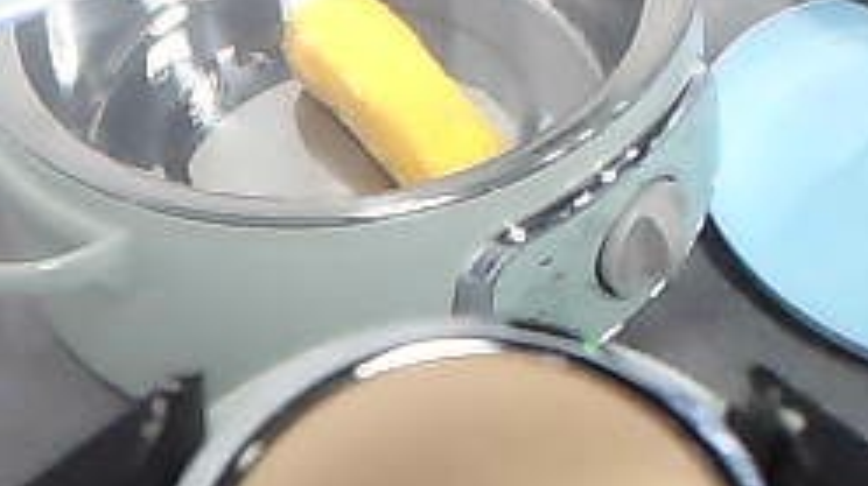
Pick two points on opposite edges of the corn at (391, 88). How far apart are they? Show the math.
Physical span ≈ 3.7 cm
Edges: (351, 129), (428, 52)
Span in pixels = √((428 − 351)² + (129 − 52)²) = 109 px
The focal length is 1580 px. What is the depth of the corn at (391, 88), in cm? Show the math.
Distance from the camera = focal length × physical span / span in pixels = 1580 × 3.7 / 109 = 53.6 cm
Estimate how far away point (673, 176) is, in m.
0.467
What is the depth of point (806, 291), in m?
0.545
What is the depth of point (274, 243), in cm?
42.3
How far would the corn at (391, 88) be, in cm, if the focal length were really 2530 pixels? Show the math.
Distance from the camera = focal length × physical span / span in pixels = 2530 × 3.7 / 109 = 85.9 cm
